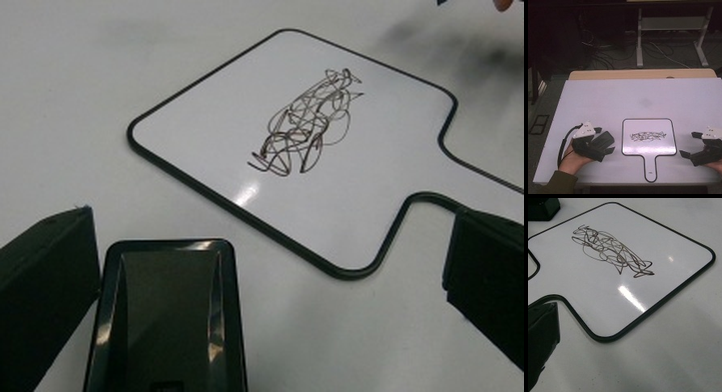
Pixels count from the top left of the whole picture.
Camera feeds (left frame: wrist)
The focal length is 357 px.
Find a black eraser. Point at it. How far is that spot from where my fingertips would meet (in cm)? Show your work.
Where the fingertips would meet: at (269, 219), depth ≈ 11.4 cm
Black eraser: at (166, 319), depth ≈ 11.8 cm
Ahead = object depth − fingertip depth = 11.8 − 11.4 = 0.4 cm
Right of the fingertips ≈ -3.4 cm
Down from the fingertips ≈ 3.4 cm
Straight-line distance = √(ahead² + right² + down²) = √(0.4² + (-3.4)² + 3.4²) = 4.8 cm
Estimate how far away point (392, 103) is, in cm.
26.1
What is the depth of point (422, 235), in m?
0.188
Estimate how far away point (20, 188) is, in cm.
18.5
